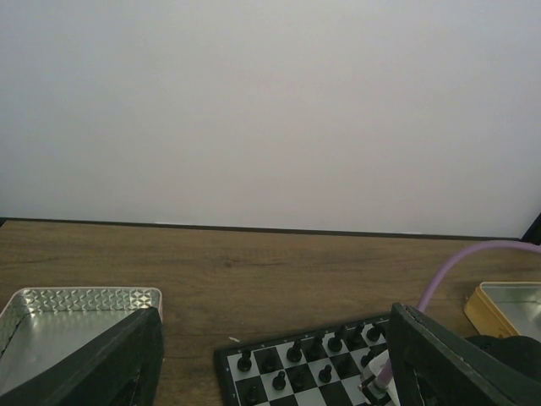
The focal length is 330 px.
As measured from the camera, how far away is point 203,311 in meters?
0.476

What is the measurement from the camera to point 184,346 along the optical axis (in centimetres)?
42.7

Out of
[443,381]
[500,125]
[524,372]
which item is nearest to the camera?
[443,381]

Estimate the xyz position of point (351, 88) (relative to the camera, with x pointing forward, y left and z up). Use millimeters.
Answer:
(559, -131, 199)

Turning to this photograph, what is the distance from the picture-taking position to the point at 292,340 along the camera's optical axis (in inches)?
17.40

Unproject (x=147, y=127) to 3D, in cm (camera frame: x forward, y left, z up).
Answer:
(54.3, 20.8, 12.9)

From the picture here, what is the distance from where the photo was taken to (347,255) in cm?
64.0

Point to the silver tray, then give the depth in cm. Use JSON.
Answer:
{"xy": [51, 309], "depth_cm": 42.4}

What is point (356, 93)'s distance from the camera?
56.6cm

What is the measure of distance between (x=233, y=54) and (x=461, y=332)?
56.3 centimetres

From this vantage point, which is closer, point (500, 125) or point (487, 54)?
point (487, 54)

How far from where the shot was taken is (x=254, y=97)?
0.543 metres

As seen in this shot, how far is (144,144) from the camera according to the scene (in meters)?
0.558

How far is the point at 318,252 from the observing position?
0.633 metres

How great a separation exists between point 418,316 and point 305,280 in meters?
0.492

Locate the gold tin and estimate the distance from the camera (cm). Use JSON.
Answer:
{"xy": [507, 304], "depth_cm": 58.3}

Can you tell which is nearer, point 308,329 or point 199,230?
point 308,329

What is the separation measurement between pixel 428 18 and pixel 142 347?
2.005ft

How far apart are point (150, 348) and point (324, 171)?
0.581 meters
